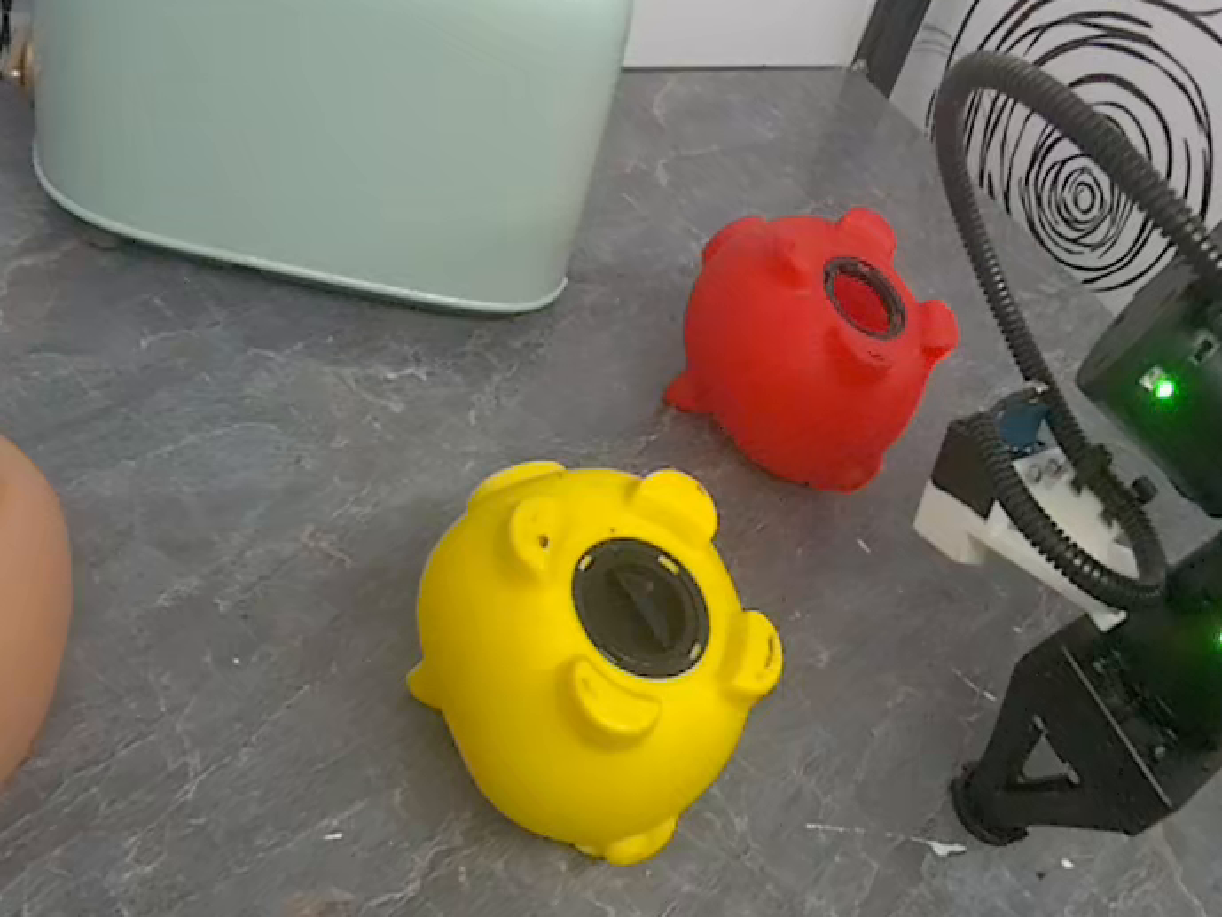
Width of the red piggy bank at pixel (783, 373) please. Around 11.3 centimeters.
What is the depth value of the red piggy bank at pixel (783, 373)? Around 51.5 centimeters.
